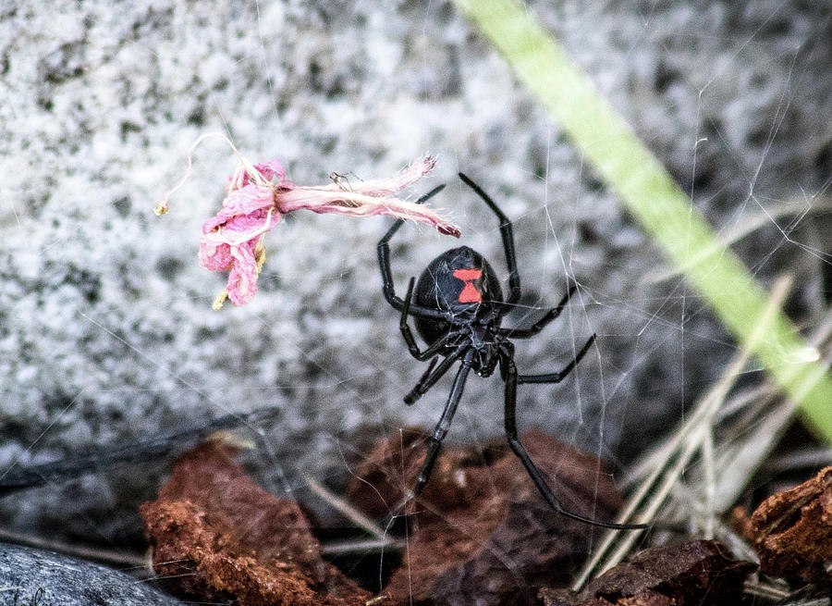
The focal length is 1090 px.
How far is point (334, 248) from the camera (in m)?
0.115
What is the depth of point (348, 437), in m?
0.108
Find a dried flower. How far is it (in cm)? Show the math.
Location: (280, 199)
Edge pixels: (158, 213), (433, 166)
Apparent span = √((433 - 158)² + (213 - 166)²) = 279 px
Real span ≈ 2.4 cm
Depth = focal length × real span / apparent span = 1090 × 2.4 / 279 = 9.4 cm
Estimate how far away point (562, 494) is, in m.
0.107
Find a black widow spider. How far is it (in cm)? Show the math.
Location: (471, 337)
Edge pixels: (419, 201), (568, 517)
Apparent span = √((568 - 419)² + (517 - 201)²) = 349 px
Real span ≈ 3.4 cm
Depth = focal length × real span / apparent span = 1090 × 3.4 / 349 = 10.6 cm
